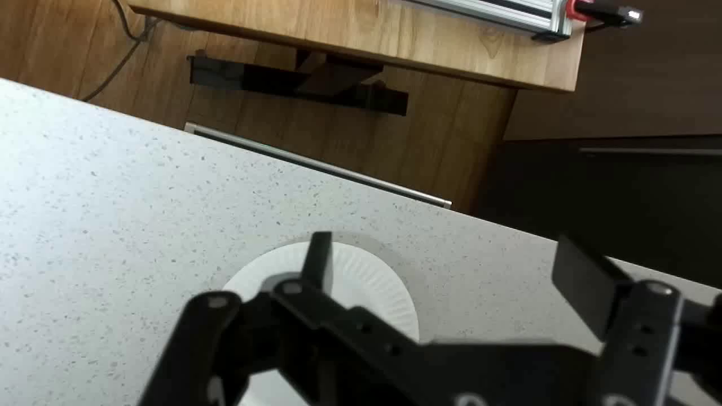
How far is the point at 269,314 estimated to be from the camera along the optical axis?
112mm

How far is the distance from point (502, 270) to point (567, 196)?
25.87 inches

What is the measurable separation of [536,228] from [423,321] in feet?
2.515

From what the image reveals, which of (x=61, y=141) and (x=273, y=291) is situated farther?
(x=61, y=141)

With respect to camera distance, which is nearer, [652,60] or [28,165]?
[28,165]

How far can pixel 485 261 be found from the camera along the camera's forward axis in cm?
46.8

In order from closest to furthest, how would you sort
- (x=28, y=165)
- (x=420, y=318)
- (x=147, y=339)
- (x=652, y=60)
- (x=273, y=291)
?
(x=273, y=291) < (x=28, y=165) < (x=147, y=339) < (x=420, y=318) < (x=652, y=60)

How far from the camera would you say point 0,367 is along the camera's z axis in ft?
1.154

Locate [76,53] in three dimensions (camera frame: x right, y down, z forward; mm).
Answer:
(-762, -400, 1101)

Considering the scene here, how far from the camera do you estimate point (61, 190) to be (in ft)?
1.145

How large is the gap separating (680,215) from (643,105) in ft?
0.880

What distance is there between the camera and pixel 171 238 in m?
0.378

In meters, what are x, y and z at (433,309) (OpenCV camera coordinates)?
(0.077, 0.116, 0.459)

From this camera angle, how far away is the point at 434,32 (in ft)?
1.734

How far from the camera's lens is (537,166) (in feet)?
3.878

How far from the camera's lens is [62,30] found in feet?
3.566

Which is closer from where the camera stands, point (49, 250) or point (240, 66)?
point (49, 250)

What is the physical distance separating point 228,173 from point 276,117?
35.91 inches

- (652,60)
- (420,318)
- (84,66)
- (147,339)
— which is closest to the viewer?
(147,339)

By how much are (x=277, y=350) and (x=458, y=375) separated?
0.057 metres

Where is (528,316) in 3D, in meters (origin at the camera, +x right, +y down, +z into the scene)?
(0.197, 0.134, 0.496)

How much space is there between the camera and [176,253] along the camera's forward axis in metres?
0.381
